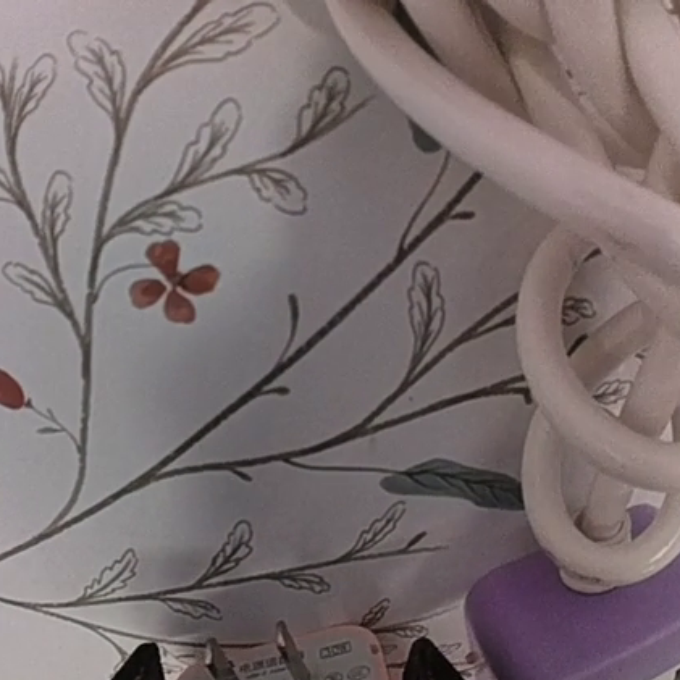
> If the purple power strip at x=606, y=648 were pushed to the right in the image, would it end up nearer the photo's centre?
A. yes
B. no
B.
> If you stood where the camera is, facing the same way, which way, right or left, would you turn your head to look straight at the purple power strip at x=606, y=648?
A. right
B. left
A.
